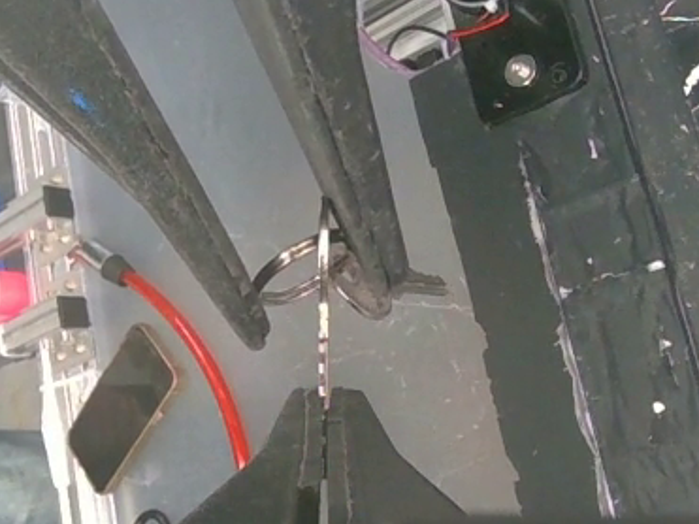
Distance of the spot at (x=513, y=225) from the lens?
50.2 cm or so.
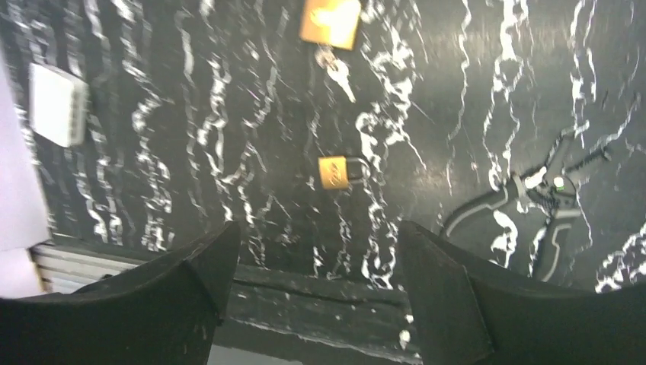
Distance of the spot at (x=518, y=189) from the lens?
32.5 cm or so.
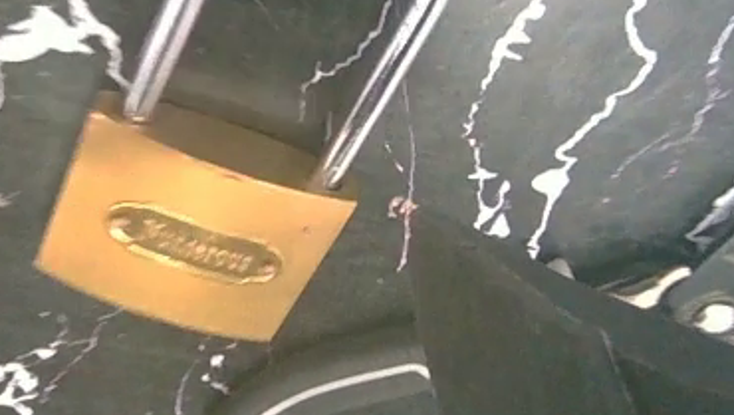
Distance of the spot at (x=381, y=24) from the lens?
16.8 cm or so.
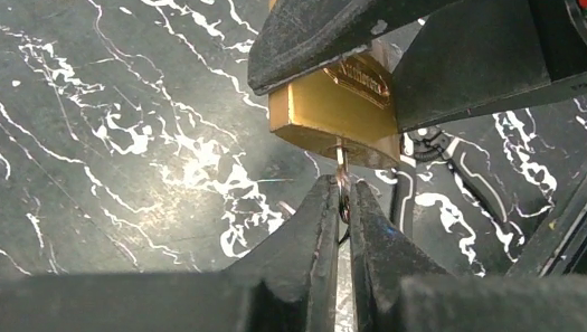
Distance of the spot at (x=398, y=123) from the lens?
17.0 cm or so.
